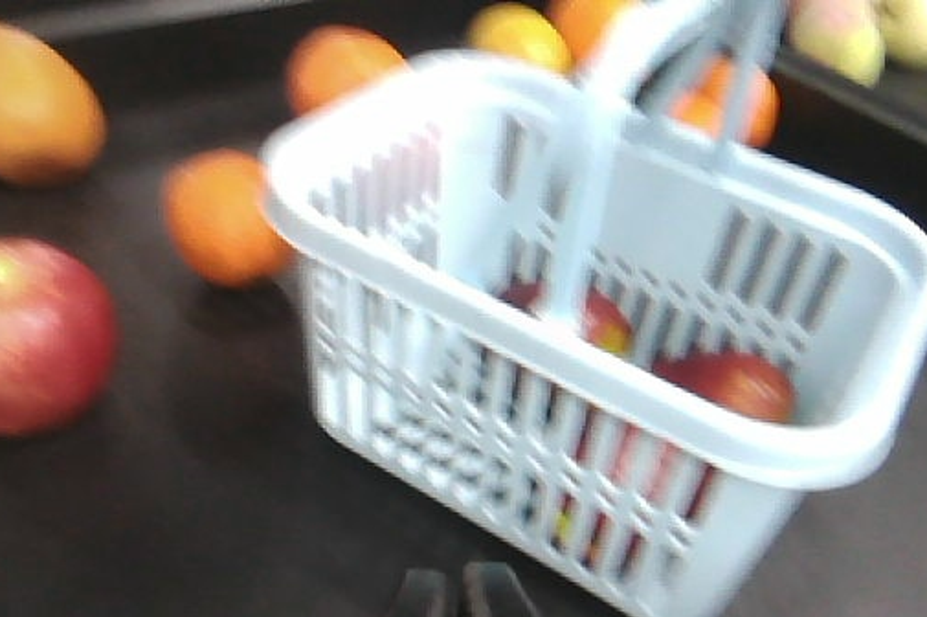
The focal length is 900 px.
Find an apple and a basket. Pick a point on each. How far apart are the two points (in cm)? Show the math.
Apple: at (6, 329), depth ≈ 41.0 cm
Basket: at (474, 173), depth ≈ 51.1 cm
Difference across the image ≈ 23.3 cm
Depth difference = 51.1 − 41.0 = 10.1 cm
Distance = √(difference across the image² + depth difference²) = √(23.3² + 10.1²) = 25.4 cm
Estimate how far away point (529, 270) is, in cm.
53.2
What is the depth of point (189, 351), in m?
0.521
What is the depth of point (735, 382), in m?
0.435
